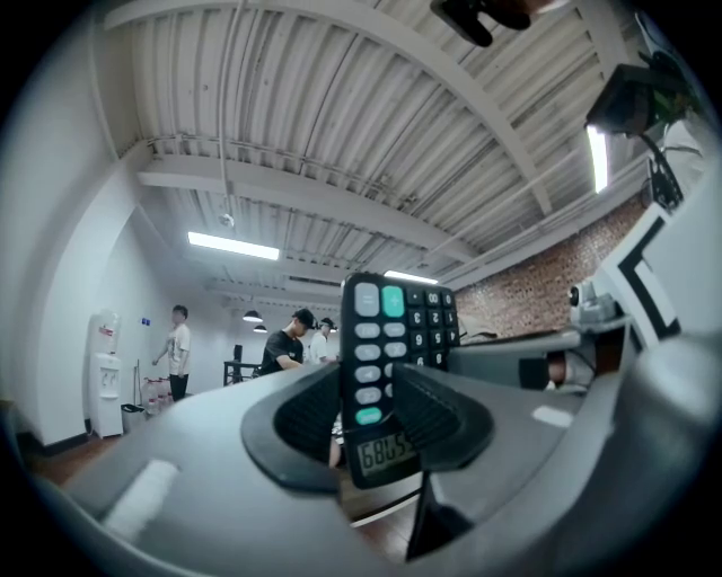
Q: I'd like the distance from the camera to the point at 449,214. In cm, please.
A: 230.1cm.
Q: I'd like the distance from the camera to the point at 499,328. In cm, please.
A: 271.1cm.
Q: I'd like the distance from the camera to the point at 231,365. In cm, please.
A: 233.3cm.
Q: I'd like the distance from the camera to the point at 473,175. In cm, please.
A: 165.0cm.
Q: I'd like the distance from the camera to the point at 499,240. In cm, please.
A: 285.0cm.
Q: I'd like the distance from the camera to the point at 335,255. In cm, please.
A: 321.9cm.
